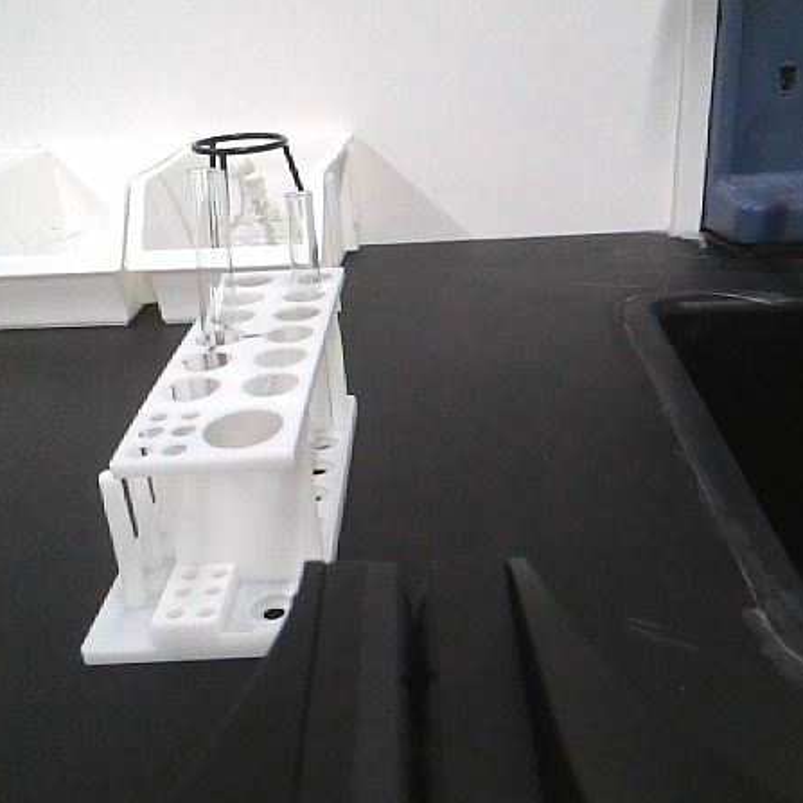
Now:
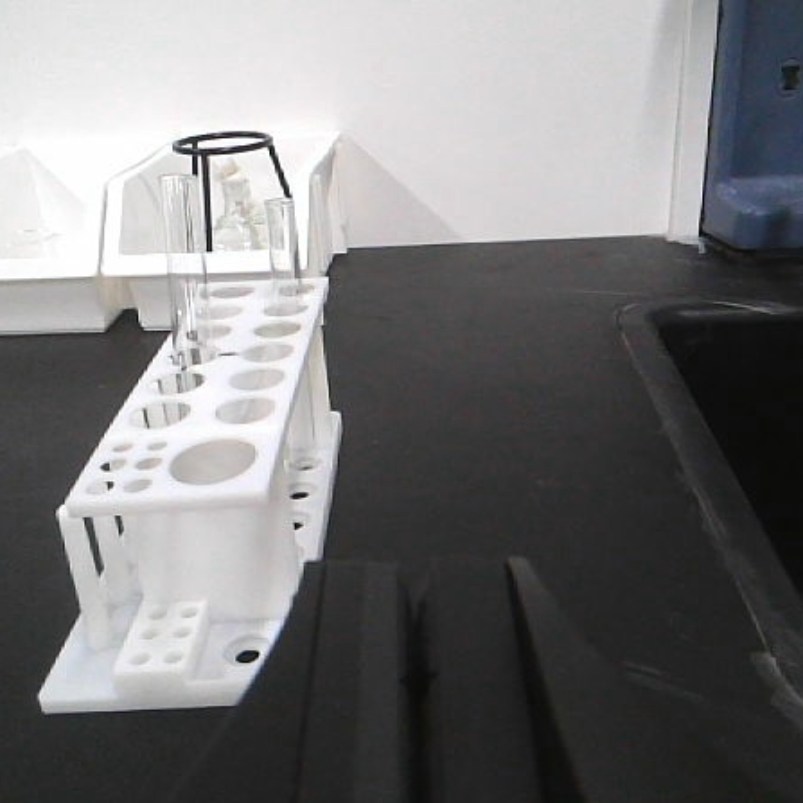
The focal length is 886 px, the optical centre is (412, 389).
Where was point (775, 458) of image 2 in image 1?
[774, 445]
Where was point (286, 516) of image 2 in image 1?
[308, 487]
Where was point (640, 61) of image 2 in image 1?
[642, 63]
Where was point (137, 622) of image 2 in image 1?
[171, 582]
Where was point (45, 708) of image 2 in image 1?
[88, 660]
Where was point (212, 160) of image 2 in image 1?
[230, 160]
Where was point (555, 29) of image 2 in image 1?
[560, 32]
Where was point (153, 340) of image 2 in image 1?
[174, 332]
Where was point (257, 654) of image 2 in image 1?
[282, 613]
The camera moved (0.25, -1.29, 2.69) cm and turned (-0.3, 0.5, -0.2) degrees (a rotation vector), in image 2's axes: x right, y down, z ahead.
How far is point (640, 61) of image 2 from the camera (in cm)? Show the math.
Same point in image 1: (642, 63)
Lens distortion: small
Corrected for the turn = (642, 63) rotated by (0.3, -0.5, 0.2) degrees = (635, 59)
Shift in x = 635 - 640 = -5 px, too small to triangulate
Estimated depth ~ 80.6 cm
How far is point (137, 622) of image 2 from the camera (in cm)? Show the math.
Same point in image 1: (171, 582)
Lens distortion: small
Corrected for the turn = (171, 582) rotated by (0.3, -0.5, 0.2) degrees = (162, 577)
Shift in y = 577 - 622 = -45 px
Pixels from centre = 577 - 389 = 188 px
Depth = (focal length * move down - pixels from centre * move ahead) / shift = (886 * (-1.29) - 188 * 2.69) / (-45) = (-1142.94 - 505.72) / (-45) = -1648.66 / (-45) = 36.6 cm
